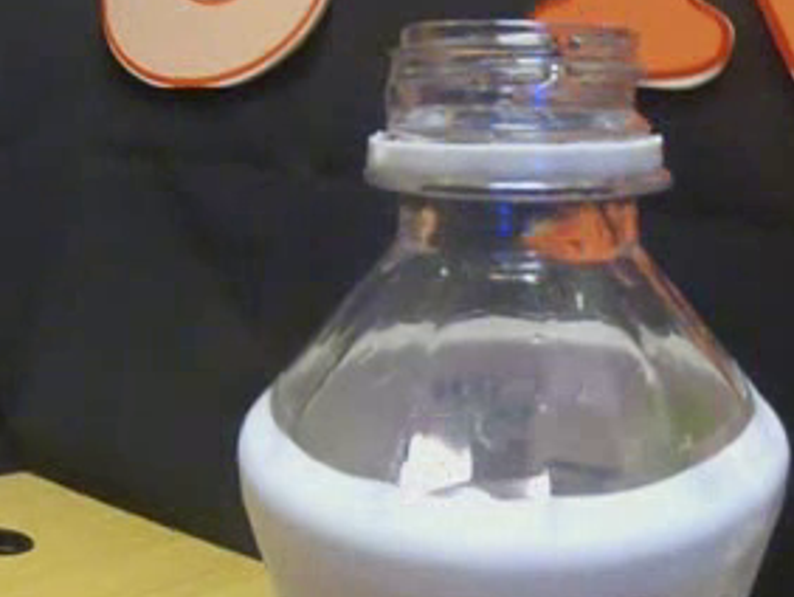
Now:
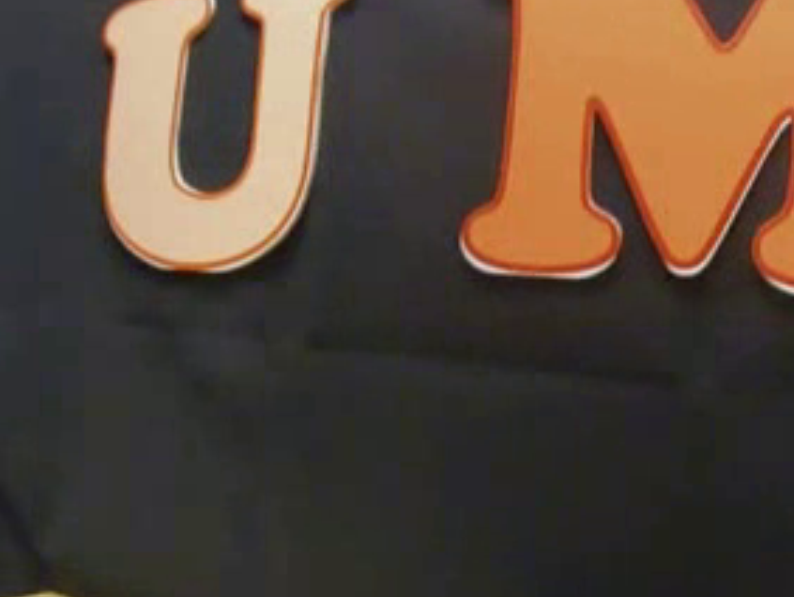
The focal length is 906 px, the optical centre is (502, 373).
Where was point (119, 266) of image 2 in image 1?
[114, 88]
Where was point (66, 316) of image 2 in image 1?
[54, 150]
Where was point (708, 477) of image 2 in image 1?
out of view
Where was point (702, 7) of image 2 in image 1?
out of view
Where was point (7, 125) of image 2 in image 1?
out of view
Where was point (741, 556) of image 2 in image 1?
out of view
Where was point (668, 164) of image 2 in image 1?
out of view
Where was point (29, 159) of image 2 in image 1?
out of view
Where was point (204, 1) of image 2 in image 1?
out of view
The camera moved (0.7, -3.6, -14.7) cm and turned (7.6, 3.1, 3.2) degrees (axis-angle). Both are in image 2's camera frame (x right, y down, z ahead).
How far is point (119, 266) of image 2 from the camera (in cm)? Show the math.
In image 1: (114, 88)
Lens distortion: too large to triangulate
Depth: about 79.7 cm
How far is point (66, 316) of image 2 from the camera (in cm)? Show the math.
In image 1: (54, 150)
Lens distortion: too large to triangulate
Depth: about 82.4 cm
